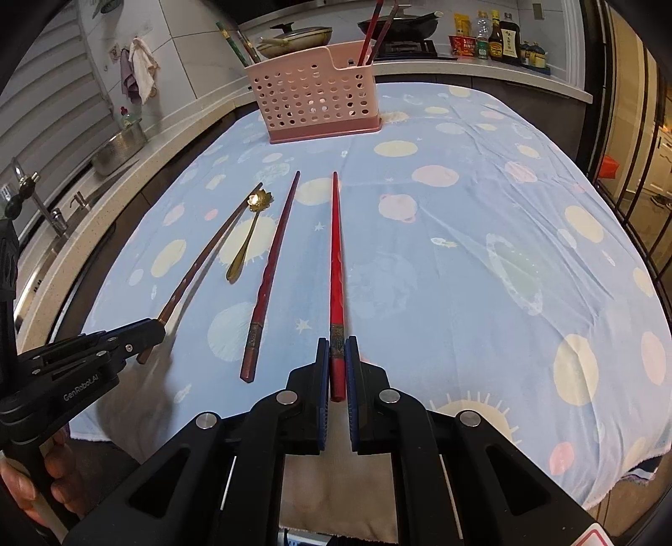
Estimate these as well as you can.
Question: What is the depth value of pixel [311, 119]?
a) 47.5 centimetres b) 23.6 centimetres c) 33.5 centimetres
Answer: c

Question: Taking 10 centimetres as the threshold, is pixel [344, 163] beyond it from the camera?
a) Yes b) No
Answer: a

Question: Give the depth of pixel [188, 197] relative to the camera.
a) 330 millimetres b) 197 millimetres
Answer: a

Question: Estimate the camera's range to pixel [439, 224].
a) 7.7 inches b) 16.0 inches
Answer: a

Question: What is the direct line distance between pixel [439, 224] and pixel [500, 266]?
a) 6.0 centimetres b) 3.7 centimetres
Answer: a

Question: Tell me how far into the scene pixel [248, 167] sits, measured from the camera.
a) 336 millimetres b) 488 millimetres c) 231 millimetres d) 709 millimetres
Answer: a

